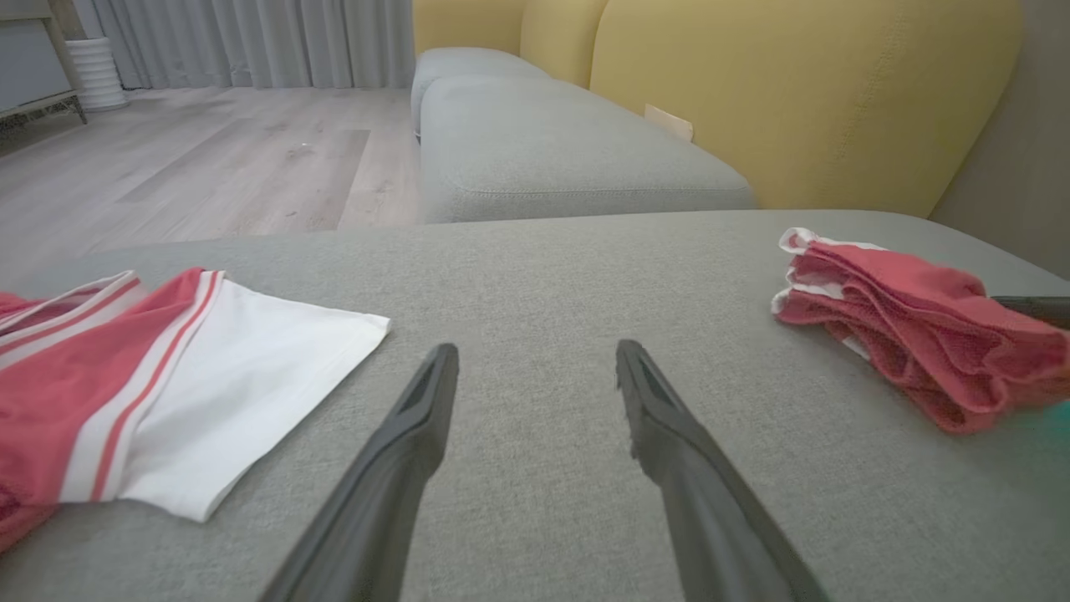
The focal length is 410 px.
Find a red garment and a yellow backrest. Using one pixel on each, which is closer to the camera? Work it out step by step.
Red garment: at (975, 358), depth ≈ 19.9 cm
Yellow backrest: at (833, 93), depth ≈ 60.4 cm
Comparison: 19.9 < 60.4
Closer to the camera: red garment
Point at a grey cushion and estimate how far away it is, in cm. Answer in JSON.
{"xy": [537, 151], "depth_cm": 67.0}
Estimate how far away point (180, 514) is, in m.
0.15
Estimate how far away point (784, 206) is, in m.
0.71
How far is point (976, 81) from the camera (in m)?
0.57
